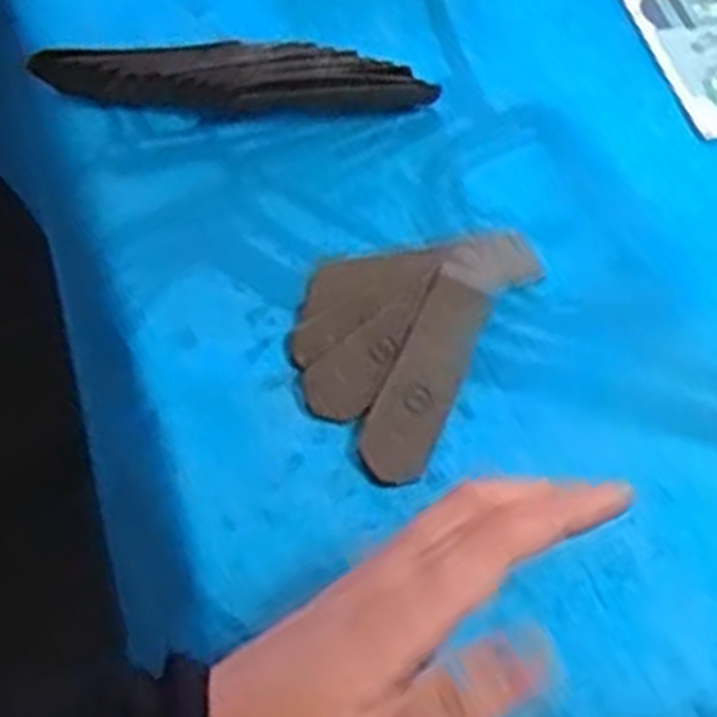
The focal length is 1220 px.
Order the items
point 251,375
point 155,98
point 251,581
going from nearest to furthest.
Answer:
1. point 251,581
2. point 251,375
3. point 155,98

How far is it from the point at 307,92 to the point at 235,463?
0.177m

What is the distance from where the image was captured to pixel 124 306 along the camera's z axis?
481mm

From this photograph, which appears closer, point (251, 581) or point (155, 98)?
point (251, 581)

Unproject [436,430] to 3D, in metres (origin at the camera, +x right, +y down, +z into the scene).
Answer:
(0.029, 0.025, 0.462)

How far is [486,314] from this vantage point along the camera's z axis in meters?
0.490

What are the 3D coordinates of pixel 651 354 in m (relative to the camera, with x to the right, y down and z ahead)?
(0.116, -0.003, 0.493)

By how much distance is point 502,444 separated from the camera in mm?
464

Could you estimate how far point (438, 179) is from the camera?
0.535m

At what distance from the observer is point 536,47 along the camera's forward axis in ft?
1.920

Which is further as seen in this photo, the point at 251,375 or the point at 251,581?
the point at 251,375

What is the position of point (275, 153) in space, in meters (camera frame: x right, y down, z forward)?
(-0.037, -0.091, 0.531)

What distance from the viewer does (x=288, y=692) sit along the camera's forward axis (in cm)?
34.9

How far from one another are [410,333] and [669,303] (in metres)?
0.112

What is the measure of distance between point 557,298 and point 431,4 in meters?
0.186

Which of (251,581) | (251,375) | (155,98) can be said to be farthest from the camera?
(155,98)

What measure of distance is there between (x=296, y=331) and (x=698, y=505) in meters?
0.161

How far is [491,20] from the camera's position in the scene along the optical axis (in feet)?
1.954

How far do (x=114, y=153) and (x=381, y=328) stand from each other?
0.147m

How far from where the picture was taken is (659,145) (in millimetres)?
553

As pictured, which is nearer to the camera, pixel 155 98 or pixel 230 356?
pixel 230 356

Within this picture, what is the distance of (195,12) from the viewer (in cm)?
59.0

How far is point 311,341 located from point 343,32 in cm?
18.1
